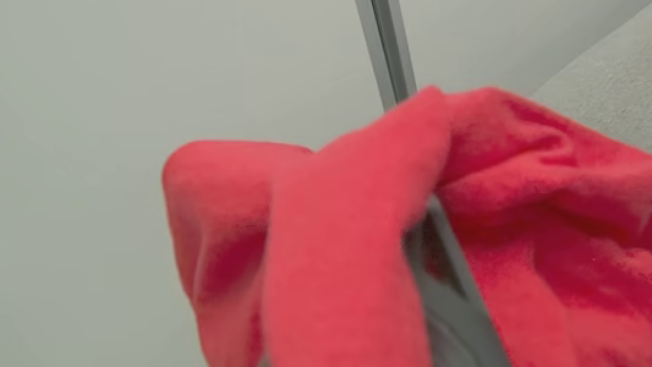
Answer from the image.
Query: the camera and point (195, 111) more than 1000 millimetres apart?
Result: no
Query: what is distance of point (377, 157) to the camera
Result: 84 millimetres
Query: Is it the case that point (436, 55) is closer to the camera than point (103, 185)?
Result: no
Query: Is it more than 390 millimetres from the camera to point (17, 346)?
Result: yes
Query: Figure out whether point (515, 0) or point (301, 94) is nearer the camera.
Result: point (301, 94)
